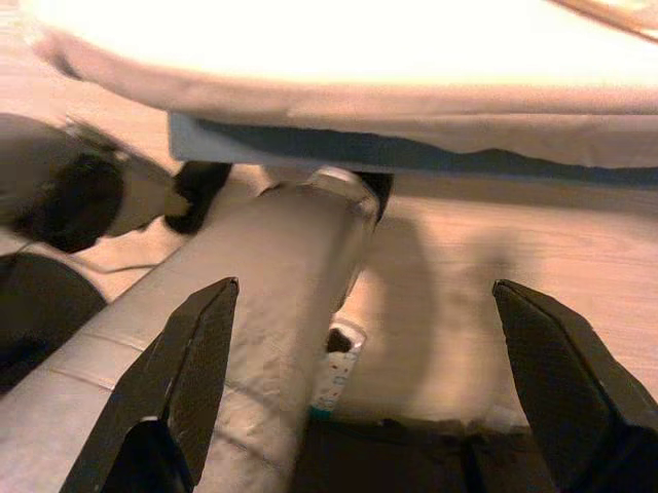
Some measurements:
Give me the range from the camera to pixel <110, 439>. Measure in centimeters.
6.4 cm

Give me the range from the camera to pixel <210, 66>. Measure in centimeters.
14.9 cm

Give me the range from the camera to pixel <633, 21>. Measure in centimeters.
12.3 cm

